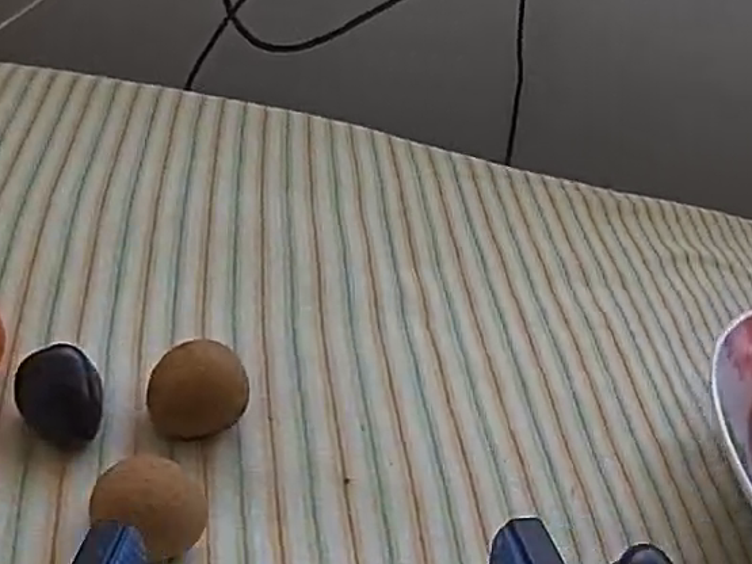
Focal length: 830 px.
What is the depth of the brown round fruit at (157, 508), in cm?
18.8
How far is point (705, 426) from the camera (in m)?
0.273
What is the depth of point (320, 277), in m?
0.278
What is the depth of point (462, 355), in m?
0.269
